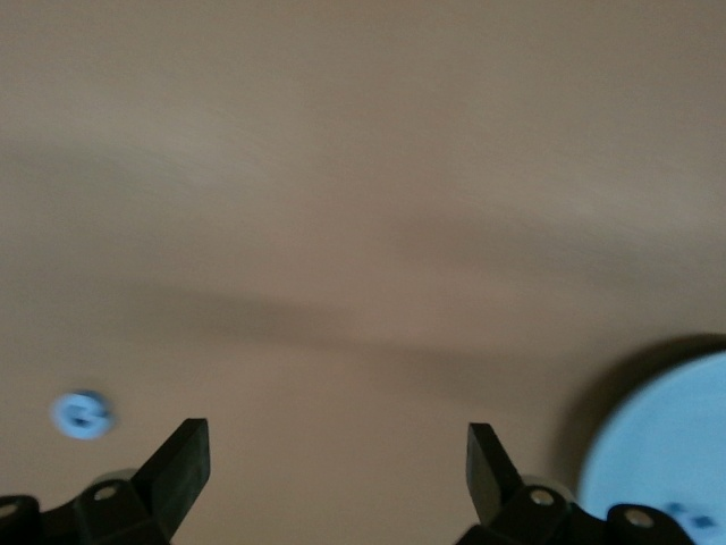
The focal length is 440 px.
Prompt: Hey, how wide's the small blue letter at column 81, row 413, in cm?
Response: ~4.3 centimeters

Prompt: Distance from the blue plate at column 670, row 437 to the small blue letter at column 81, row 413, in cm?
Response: ~39.0 centimeters

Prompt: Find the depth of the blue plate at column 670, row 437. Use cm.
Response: ~28.3 centimeters

